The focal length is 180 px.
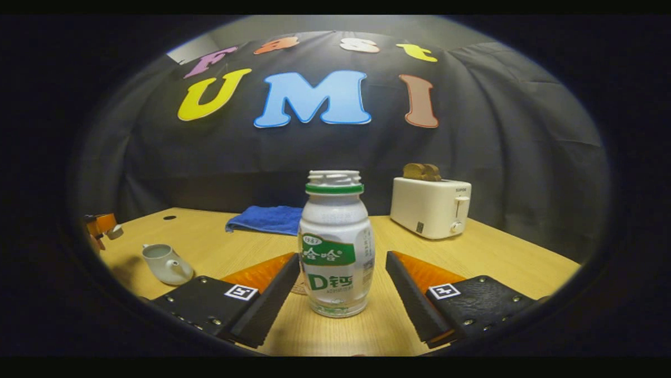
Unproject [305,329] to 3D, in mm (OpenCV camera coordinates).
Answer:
(-31, 156, 128)

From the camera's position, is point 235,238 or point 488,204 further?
point 488,204

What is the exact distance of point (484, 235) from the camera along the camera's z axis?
0.337 meters

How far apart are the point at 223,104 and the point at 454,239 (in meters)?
0.840

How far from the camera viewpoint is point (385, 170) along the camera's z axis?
0.546 meters

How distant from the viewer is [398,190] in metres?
0.450

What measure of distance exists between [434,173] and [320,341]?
1.372 ft

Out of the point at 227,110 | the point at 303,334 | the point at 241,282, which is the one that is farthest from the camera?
the point at 227,110

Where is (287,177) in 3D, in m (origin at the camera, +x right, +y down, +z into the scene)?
(-0.146, -0.041, 0.548)

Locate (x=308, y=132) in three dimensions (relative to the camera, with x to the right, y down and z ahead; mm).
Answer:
(-80, -197, 528)

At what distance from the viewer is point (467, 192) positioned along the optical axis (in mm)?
331

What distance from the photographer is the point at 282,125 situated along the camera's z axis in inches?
20.52

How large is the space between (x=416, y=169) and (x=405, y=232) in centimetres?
17.0

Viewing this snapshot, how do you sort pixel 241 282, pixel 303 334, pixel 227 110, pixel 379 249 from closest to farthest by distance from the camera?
pixel 241 282 → pixel 303 334 → pixel 379 249 → pixel 227 110

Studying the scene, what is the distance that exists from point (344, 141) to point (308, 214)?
17.51 inches

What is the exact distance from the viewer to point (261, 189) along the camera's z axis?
1.806 ft

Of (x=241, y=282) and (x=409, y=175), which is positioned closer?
(x=241, y=282)

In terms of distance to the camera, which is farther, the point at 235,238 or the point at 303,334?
the point at 235,238

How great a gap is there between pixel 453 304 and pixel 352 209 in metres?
0.098

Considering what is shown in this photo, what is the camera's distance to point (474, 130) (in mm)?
514

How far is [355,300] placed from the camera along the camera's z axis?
0.142 metres

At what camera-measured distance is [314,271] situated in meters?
0.131

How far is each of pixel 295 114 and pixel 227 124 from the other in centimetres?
24.1
